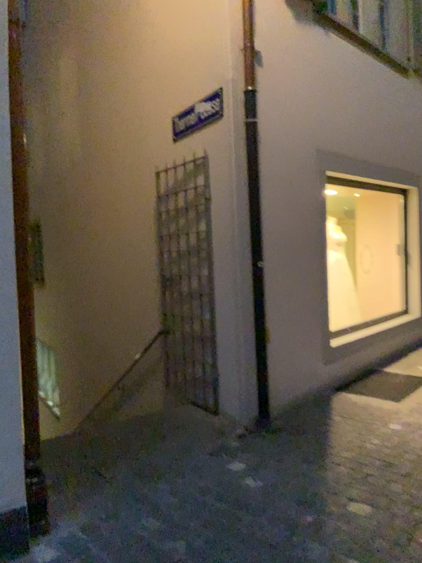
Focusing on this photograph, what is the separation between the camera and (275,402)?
399 cm

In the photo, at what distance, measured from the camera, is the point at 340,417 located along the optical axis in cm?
364

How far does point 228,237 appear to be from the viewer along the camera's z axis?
141 inches

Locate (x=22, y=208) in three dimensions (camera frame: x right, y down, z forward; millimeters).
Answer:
(-909, -321, 2270)

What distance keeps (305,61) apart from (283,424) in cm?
315

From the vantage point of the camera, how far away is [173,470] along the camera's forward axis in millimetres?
2877

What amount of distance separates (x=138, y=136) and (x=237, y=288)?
2.07 m

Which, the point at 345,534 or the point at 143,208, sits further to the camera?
the point at 143,208

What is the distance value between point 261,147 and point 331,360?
228 centimetres

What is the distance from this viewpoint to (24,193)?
229 centimetres

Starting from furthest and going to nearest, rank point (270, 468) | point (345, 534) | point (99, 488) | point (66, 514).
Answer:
point (270, 468)
point (99, 488)
point (66, 514)
point (345, 534)

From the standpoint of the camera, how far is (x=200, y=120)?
3.80 meters

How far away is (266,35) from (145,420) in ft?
10.7

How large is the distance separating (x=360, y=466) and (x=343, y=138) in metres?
3.19

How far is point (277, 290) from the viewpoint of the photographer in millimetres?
3934

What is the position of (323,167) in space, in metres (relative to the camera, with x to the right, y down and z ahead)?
(1.09, -1.05, 4.55)

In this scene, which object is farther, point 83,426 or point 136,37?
point 136,37

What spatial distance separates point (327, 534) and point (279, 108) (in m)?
3.15

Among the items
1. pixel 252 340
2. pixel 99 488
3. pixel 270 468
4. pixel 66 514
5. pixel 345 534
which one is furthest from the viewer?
pixel 252 340

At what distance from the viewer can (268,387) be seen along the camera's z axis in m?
3.87

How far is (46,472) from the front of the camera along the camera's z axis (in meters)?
2.89

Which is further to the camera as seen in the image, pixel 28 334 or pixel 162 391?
pixel 162 391

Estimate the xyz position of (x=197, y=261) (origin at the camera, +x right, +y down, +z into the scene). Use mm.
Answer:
(-104, -115, 3986)
